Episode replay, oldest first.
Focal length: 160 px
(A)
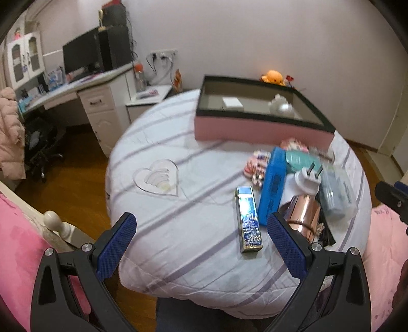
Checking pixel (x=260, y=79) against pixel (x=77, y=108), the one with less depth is pixel (x=260, y=79).
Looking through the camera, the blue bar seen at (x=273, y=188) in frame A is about 172 mm away.
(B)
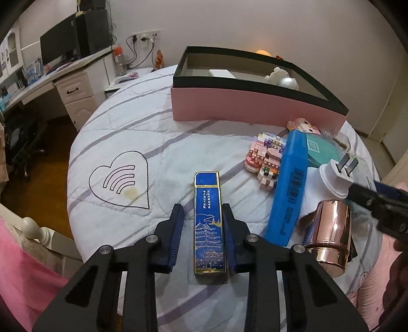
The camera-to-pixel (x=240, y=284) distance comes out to 85 mm.
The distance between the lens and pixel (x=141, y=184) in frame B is 130 mm.
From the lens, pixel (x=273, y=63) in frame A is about 1108 mm away.
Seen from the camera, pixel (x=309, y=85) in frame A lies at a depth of 1186 mm.
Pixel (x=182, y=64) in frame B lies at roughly 217 mm from the camera.
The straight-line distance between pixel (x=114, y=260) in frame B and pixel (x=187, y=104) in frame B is 169 mm.
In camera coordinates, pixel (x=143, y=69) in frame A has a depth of 1179 mm.
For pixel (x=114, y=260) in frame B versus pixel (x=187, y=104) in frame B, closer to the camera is pixel (x=114, y=260) in frame B.
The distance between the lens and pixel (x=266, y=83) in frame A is 393 mm.
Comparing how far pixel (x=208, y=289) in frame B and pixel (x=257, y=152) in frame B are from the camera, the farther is pixel (x=257, y=152) in frame B.
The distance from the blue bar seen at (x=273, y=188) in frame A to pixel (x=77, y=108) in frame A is 2288 mm.
